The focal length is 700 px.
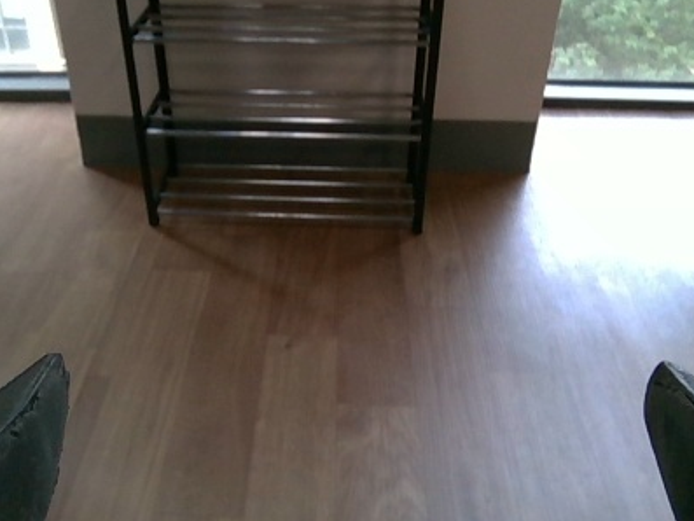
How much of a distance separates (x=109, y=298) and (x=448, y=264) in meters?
0.580

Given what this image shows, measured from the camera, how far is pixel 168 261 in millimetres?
1211

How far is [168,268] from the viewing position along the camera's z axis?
119.1cm

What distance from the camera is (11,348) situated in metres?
1.009

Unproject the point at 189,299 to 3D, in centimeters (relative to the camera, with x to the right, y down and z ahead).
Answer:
(-25.7, 6.4, 112.7)

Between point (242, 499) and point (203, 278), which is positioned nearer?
point (242, 499)

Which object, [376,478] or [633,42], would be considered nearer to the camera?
[376,478]

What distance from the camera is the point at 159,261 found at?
1.210 metres

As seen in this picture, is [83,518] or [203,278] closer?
[83,518]

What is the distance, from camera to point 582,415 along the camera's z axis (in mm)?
964

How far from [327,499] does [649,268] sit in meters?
0.735

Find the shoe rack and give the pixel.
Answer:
(285, 118)

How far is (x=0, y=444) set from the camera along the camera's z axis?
0.078 m

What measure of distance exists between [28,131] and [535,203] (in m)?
1.180

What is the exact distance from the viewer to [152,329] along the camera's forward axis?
1.062 m

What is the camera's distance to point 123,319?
1078mm

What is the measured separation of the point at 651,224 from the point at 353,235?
0.573 m

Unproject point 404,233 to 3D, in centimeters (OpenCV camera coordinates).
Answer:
(10.6, -5.2, 132.0)
